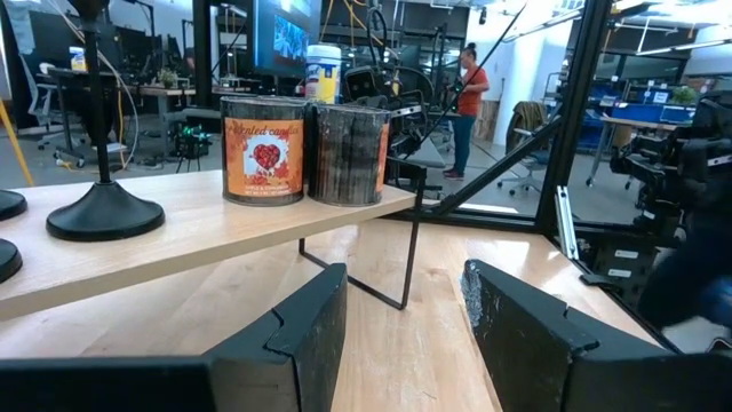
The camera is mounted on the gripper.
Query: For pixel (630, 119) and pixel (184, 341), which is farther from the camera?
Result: Pixel (630, 119), by depth.
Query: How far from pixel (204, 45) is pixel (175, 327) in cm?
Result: 97.0 centimeters
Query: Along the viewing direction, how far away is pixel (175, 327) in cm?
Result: I'd estimate 38.3 centimeters.
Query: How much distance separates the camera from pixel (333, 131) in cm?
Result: Maybe 33.1 centimeters.
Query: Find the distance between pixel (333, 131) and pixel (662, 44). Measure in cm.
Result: It comes to 578.5 centimeters.
